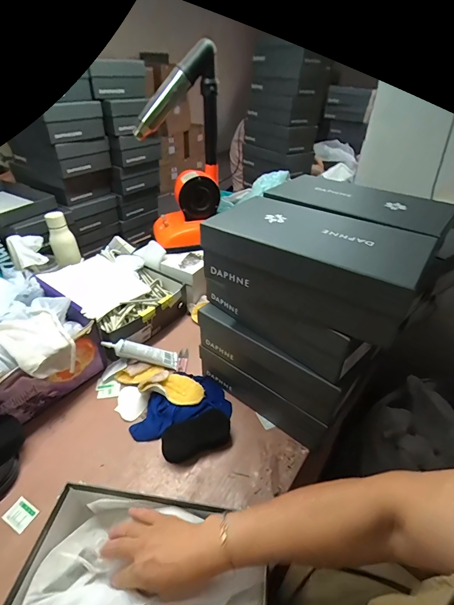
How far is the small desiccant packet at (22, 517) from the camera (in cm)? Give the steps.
Opposite edges: (30, 503), (10, 527)
Real size ≈ 5.1 cm
Size in the image = sqrt((30 - 10)^2 + (527 - 503)^2) = 31 px
Focal length ≈ 320 px
Depth = focal length * real size / size in the image = 320 * 5.1 / 31 = 52.6 cm
